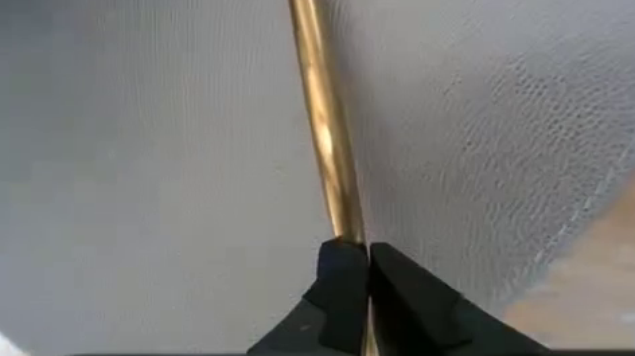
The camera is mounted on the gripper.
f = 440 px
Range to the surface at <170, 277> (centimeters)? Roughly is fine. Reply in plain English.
The surface at <170, 277> has a depth from the camera of 16 centimeters.

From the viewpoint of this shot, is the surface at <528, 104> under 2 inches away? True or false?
false

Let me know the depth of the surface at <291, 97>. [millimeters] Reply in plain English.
The surface at <291, 97> lies at roughly 127 millimeters from the camera.

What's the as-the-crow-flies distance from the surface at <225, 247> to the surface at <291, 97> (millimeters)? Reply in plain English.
Measured in 3D, the distance from the surface at <225, 247> to the surface at <291, 97> is 56 millimeters.

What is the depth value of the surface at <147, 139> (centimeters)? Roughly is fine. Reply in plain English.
The surface at <147, 139> lies at roughly 15 centimeters from the camera.

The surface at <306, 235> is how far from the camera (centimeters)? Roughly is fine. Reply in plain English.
In this image, the depth of the surface at <306, 235> is roughly 13 centimeters.

